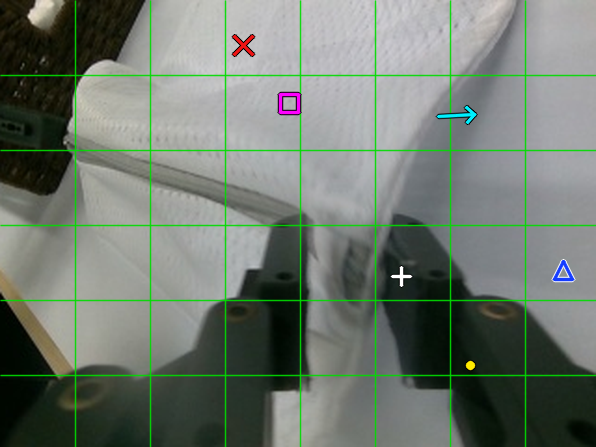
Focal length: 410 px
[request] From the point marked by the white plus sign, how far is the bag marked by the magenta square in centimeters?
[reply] Looks like 13.6 cm.
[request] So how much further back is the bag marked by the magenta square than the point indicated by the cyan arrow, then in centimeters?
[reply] Roughly 6.0 cm.
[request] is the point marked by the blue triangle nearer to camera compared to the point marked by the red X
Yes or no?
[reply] Yes
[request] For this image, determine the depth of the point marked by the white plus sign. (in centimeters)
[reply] Around 7.9 cm.
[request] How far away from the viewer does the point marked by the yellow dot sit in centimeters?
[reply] Maybe 6.0 cm.
